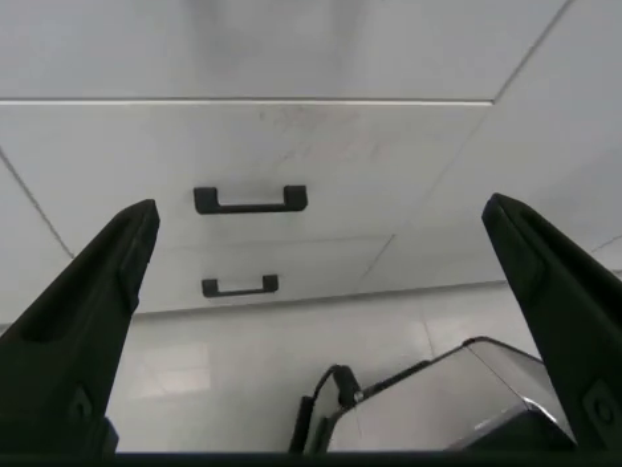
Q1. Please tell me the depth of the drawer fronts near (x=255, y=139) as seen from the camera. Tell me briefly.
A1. It's about 32.9 centimetres away.

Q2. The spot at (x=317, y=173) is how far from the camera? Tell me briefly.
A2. Looks like 38.1 centimetres.

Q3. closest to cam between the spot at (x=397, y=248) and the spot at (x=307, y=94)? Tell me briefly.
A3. The spot at (x=307, y=94), it seems.

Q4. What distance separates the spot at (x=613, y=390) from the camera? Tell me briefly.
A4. Estimated at 8.1 centimetres.

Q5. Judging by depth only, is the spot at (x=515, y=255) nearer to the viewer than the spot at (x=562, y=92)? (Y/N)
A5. Y

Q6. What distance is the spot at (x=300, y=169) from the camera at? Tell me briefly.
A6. It's about 37.0 centimetres away.

